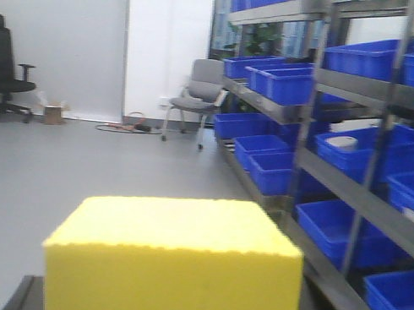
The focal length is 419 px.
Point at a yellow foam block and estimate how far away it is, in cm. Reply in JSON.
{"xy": [173, 305], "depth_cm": 7.6}
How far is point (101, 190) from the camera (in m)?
2.873
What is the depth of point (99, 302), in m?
0.076
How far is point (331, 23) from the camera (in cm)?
195.8
